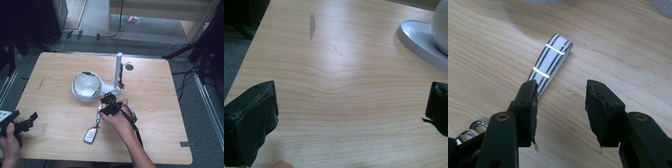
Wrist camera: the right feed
> Which has the larger depth value, pixel (457, 71) or the strap near (552, 61)?
pixel (457, 71)
> Estimate how far the strap near (552, 61) lies from pixel (670, 32) in the physical scene. In metres, please.
0.109
> For this photo, is pixel (605, 125) or pixel (585, 91) closer to the camera?
pixel (605, 125)
> Please tell me the depth of pixel (596, 26) as seen from the camera. In metres, please.
0.146
